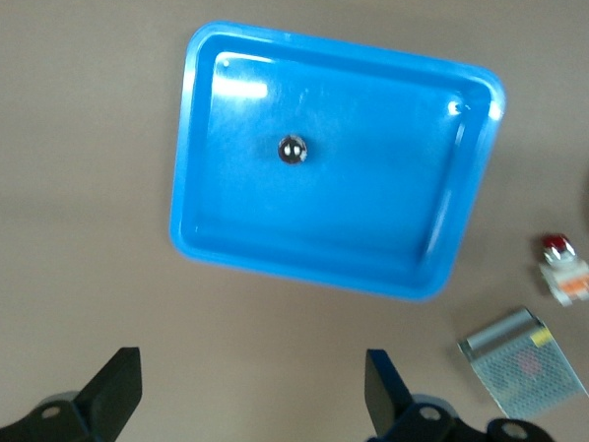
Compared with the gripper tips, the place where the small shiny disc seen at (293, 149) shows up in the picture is higher.
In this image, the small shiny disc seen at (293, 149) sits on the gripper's right.
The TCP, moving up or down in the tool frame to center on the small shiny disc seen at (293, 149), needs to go 12.1 centimetres up.
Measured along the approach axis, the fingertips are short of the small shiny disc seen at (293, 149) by 24.5 centimetres.
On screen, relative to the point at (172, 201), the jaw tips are lower.
